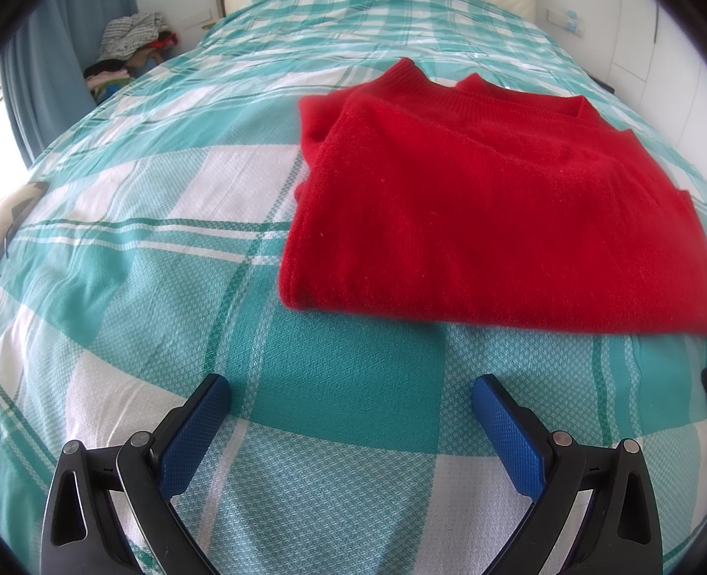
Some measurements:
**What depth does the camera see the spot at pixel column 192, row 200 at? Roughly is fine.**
16cm.

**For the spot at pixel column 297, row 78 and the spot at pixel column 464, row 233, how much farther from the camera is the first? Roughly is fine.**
14cm.

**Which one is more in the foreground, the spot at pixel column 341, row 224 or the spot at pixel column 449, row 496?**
The spot at pixel column 449, row 496.

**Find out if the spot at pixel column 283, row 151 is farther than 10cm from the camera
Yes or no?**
Yes.

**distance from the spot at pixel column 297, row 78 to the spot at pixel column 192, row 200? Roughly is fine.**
19cm.

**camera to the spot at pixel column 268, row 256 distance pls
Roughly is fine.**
13cm.

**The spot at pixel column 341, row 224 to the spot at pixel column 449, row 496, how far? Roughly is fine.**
10cm.

